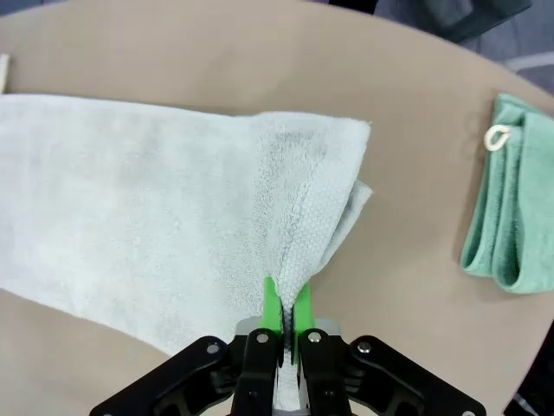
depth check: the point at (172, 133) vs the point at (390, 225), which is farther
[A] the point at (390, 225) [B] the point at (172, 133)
[A] the point at (390, 225)
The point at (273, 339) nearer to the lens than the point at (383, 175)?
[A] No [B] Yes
[B] Yes
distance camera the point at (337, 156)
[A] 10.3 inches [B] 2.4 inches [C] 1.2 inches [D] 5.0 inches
[D] 5.0 inches
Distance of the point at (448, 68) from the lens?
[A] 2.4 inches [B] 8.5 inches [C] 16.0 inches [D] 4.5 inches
[B] 8.5 inches
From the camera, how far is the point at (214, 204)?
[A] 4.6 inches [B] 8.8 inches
[B] 8.8 inches
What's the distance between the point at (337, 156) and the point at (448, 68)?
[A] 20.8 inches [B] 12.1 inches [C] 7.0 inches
[C] 7.0 inches
